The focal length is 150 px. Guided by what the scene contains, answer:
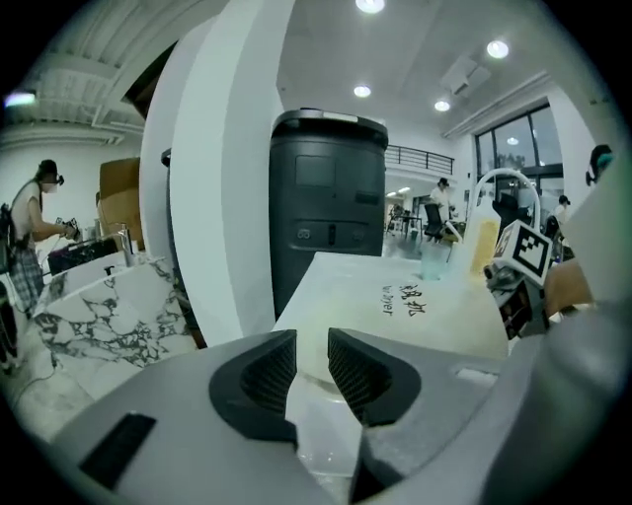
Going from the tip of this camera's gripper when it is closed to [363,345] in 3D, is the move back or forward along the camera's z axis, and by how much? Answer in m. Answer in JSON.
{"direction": "back", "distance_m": 0.034}

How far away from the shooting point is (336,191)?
1.816 ft

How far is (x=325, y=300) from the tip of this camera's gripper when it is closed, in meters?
0.145

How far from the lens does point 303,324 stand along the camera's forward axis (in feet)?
0.623

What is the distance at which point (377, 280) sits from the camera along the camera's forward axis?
1.173ft

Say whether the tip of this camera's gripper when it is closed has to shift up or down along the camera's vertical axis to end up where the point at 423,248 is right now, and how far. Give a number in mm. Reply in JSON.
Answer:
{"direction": "up", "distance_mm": 71}

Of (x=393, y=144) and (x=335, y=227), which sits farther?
(x=393, y=144)

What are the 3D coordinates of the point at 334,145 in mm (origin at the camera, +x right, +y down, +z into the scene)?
(74, -423, 501)

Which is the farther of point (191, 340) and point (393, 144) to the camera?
point (393, 144)

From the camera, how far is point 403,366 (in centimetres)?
5.1

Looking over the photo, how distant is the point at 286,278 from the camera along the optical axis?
2.076 feet

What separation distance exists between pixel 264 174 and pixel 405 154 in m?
6.266

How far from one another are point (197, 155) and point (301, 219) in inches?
15.66

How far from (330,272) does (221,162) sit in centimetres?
36.0

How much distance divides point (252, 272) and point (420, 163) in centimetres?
663.6

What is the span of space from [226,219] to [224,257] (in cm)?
9.1

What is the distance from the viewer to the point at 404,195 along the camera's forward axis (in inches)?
190.78

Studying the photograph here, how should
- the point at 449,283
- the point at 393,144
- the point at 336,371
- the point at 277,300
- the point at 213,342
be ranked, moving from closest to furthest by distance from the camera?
the point at 336,371, the point at 449,283, the point at 213,342, the point at 277,300, the point at 393,144

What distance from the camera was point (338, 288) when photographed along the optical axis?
297 millimetres

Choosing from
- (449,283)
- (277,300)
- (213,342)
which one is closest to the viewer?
(449,283)

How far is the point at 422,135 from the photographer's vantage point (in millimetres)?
3879

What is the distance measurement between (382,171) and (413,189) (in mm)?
5646

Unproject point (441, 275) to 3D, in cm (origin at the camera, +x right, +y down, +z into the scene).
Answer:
(38.7, 6.5, 37.4)

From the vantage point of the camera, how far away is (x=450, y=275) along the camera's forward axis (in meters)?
0.355

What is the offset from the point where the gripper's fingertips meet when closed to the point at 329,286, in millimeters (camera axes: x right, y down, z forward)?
(21, 13, 192)

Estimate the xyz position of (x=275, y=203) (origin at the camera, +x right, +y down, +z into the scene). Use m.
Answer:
(-0.159, -0.202, 0.566)

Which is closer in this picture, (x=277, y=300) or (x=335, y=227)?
(x=335, y=227)
